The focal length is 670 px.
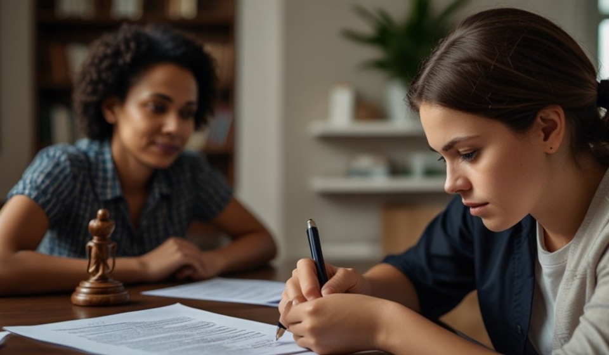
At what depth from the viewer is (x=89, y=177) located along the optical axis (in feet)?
5.55

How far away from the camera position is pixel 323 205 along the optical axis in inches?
161

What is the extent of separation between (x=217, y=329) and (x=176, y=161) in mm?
1024

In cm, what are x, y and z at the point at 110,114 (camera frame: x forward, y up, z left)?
(190, 18, 55)

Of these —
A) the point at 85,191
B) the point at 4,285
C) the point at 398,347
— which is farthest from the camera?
the point at 85,191

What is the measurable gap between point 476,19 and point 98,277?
749 mm

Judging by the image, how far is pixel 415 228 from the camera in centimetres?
380

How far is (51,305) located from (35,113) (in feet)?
10.0

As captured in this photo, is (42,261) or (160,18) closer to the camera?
(42,261)

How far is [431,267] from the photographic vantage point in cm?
129

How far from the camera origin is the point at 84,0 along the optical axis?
13.0 ft

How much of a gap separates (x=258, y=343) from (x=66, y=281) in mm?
560

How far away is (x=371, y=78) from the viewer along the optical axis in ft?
13.4

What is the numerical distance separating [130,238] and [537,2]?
10.7ft

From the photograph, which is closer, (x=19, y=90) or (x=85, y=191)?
(x=85, y=191)

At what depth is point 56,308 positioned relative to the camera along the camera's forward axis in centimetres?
113

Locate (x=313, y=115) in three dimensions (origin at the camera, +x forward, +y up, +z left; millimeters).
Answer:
(4035, 374, -51)

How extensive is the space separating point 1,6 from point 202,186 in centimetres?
259

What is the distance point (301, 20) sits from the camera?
13.1ft

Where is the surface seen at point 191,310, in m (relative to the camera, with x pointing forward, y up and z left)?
(1.10, -0.22, 0.18)

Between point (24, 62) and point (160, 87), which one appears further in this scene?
point (24, 62)

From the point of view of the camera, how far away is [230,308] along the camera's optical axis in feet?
3.75

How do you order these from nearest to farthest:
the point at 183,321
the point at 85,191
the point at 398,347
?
the point at 398,347 → the point at 183,321 → the point at 85,191
